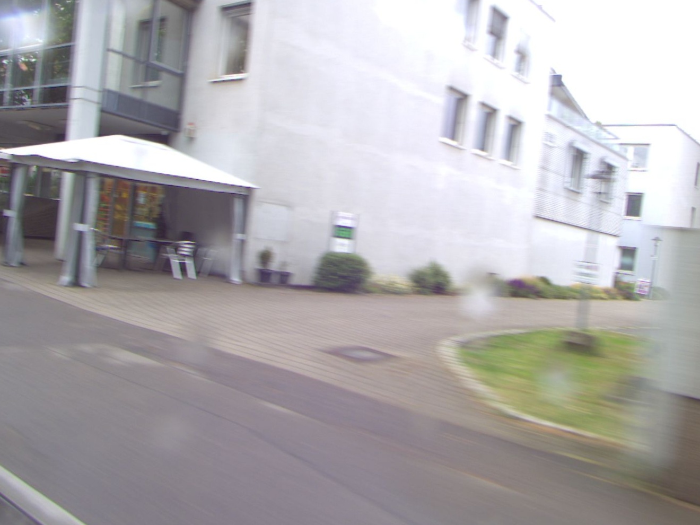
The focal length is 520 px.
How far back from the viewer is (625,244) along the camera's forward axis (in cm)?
3427

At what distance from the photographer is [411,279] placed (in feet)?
49.1

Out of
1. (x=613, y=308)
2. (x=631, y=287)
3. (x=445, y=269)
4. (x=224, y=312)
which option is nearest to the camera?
(x=224, y=312)

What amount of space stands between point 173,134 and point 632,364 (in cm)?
1179

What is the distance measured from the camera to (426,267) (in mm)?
16641

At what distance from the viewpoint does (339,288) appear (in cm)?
1257

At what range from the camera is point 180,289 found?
1033 cm

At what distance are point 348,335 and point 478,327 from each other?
3552 millimetres

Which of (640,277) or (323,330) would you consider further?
(640,277)

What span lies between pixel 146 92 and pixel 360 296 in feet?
23.0

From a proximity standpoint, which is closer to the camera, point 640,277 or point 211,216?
point 211,216

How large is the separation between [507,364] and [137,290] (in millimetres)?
6476

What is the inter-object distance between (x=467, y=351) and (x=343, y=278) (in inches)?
209

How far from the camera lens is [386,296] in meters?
13.4

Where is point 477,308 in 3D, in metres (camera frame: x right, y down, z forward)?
(3.41, 1.19, 13.80)

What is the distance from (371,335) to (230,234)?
18.9ft

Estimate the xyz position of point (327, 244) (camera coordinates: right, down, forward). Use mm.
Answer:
(-563, -446, 13825)

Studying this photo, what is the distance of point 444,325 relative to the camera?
998 centimetres

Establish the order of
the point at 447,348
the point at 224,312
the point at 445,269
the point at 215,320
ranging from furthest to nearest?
1. the point at 445,269
2. the point at 224,312
3. the point at 215,320
4. the point at 447,348

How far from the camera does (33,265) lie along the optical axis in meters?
11.1

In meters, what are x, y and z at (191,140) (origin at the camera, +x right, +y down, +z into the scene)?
(-4.00, -2.96, 13.51)

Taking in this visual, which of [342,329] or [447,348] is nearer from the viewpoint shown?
[447,348]

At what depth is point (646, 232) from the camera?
33.5m
